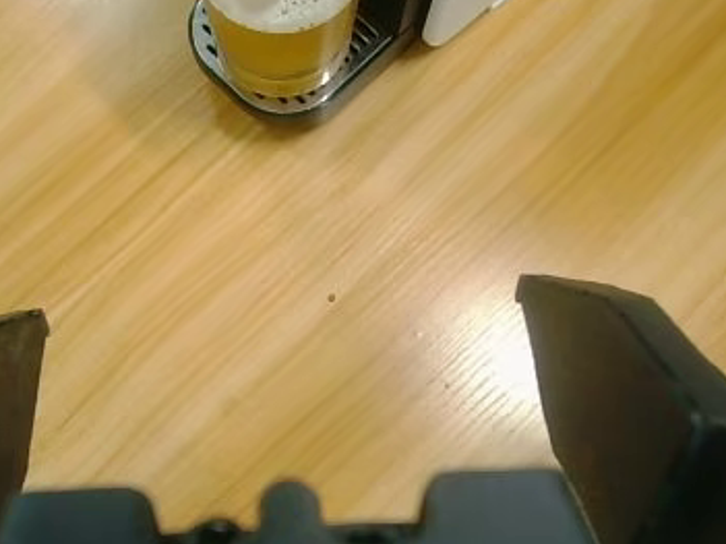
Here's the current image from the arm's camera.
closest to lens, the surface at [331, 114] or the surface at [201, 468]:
the surface at [201, 468]
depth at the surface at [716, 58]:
367 millimetres
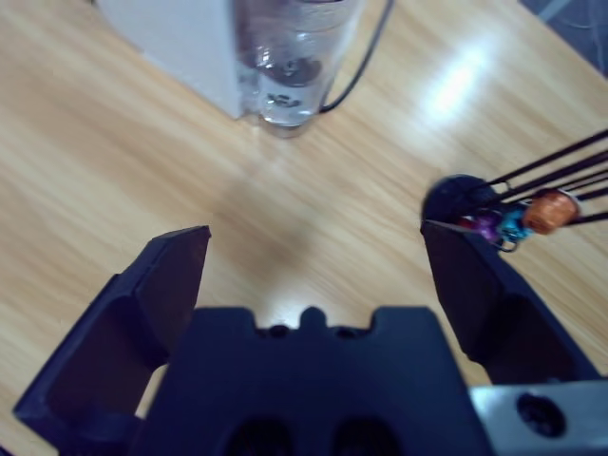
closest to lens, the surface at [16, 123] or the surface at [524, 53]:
the surface at [16, 123]
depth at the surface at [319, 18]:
170 millimetres
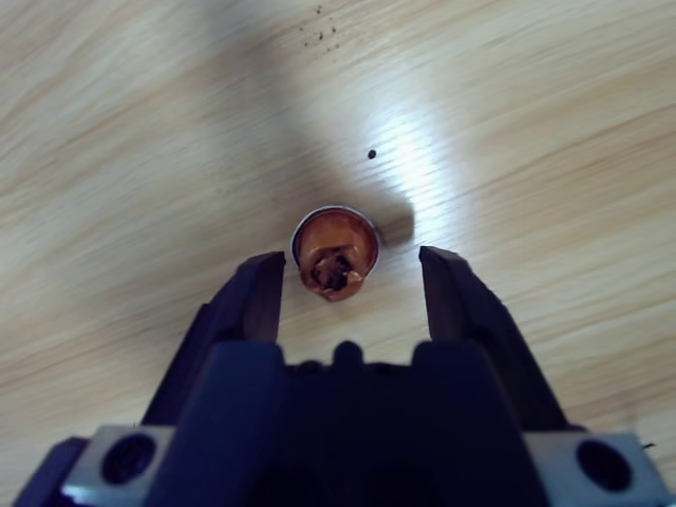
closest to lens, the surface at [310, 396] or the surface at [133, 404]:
the surface at [310, 396]
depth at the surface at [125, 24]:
102 millimetres
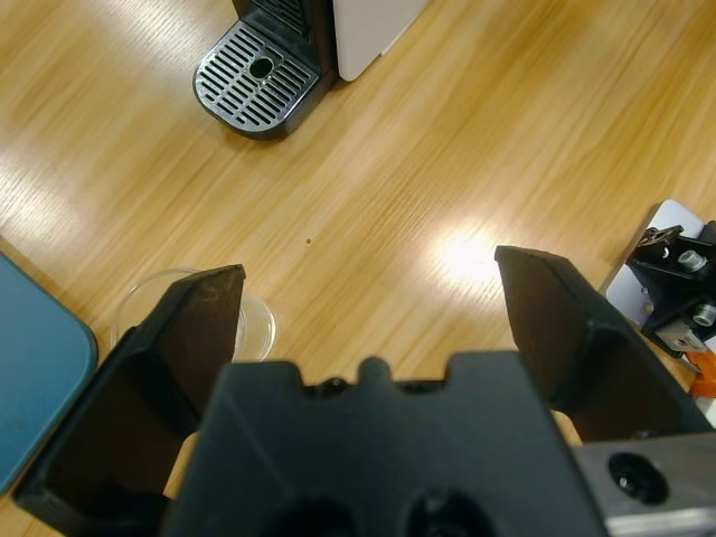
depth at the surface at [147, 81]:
281 millimetres
